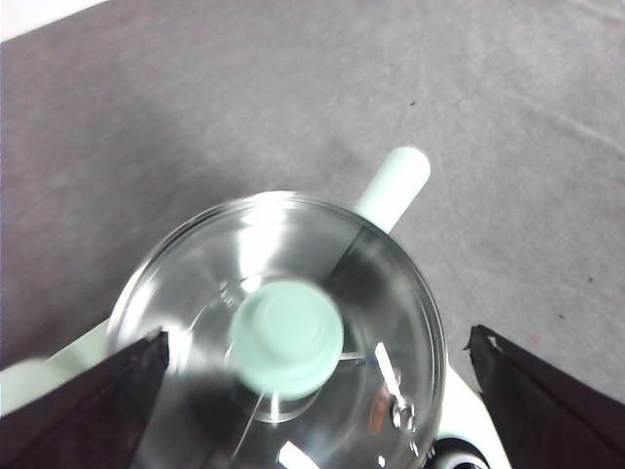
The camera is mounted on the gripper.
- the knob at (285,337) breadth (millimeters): 49
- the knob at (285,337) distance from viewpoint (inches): 7
